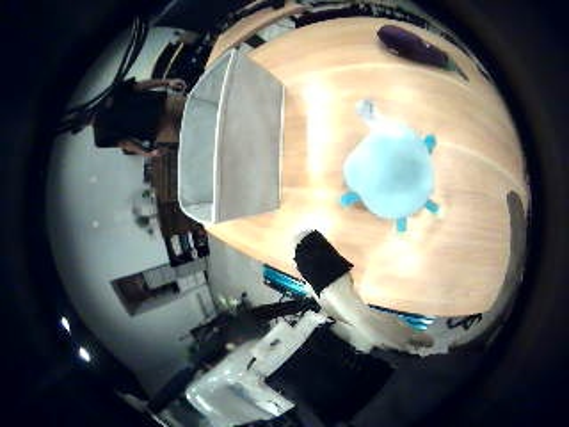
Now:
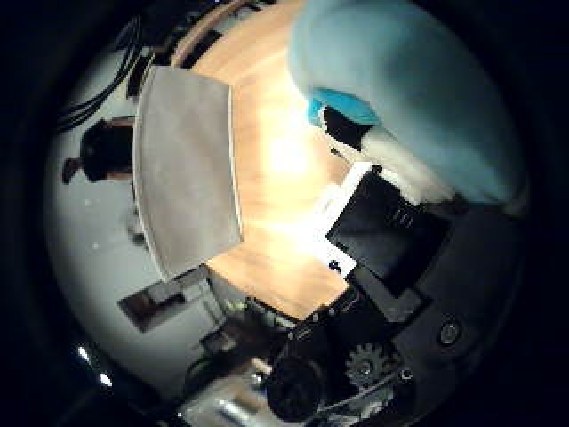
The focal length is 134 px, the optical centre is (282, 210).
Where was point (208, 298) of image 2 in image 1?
[202, 290]
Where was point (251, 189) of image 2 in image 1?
[294, 164]
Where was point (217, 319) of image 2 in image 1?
[208, 313]
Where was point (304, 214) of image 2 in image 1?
[338, 182]
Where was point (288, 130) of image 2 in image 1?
[331, 125]
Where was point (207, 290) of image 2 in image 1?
[202, 283]
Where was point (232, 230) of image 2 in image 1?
[273, 194]
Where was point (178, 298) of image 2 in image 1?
[173, 286]
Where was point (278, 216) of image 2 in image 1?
[316, 184]
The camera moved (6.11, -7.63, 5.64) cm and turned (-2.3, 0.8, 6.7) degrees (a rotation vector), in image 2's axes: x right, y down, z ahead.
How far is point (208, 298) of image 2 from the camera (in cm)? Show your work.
Match in image 1: (202, 290)
Lens distortion: too large to triangulate
Depth by eye ≈ 263.2 cm
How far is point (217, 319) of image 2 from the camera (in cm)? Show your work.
Match in image 1: (208, 313)
Lens distortion: too large to triangulate
Depth by eye ≈ 268.4 cm
